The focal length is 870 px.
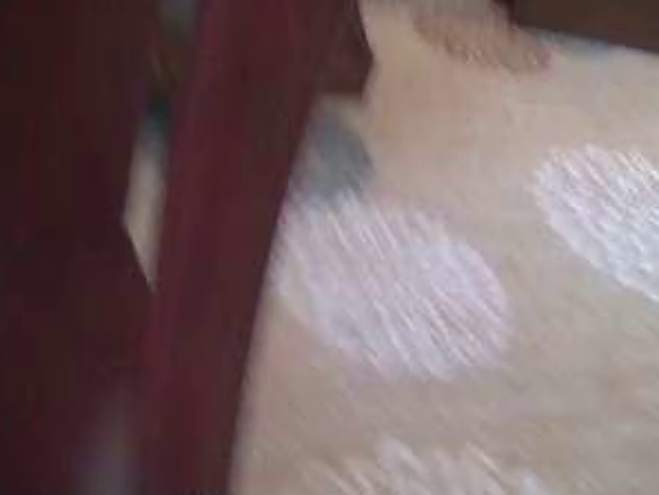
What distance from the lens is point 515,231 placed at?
127.3cm

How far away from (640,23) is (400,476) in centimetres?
142.8

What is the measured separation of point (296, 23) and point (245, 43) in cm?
2.4

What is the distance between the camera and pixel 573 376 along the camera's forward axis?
3.441 ft

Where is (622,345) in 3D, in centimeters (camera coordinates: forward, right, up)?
(112.5, 37.4, -12.6)

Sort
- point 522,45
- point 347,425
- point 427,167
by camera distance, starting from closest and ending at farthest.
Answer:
point 347,425, point 427,167, point 522,45

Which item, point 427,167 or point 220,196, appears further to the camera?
point 427,167

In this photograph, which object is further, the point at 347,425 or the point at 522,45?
the point at 522,45

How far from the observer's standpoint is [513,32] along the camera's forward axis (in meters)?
1.878

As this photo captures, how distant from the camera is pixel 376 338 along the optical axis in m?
1.008

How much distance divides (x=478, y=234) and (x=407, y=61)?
50.8 cm

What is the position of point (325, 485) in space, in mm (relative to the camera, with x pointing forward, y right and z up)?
(815, -4, -227)

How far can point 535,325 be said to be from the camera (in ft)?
3.645

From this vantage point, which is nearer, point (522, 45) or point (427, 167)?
point (427, 167)

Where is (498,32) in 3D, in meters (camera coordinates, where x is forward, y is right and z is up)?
(1.855, 0.343, 0.437)

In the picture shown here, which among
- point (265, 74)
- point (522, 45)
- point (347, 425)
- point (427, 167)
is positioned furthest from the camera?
point (522, 45)

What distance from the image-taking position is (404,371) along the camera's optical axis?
97.6cm

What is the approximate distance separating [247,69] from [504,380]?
690mm

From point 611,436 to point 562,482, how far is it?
113mm

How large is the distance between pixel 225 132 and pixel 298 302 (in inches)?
23.81

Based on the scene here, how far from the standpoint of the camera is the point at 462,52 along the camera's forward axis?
5.667ft

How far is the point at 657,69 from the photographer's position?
1931 mm

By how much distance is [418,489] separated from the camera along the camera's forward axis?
0.843 metres
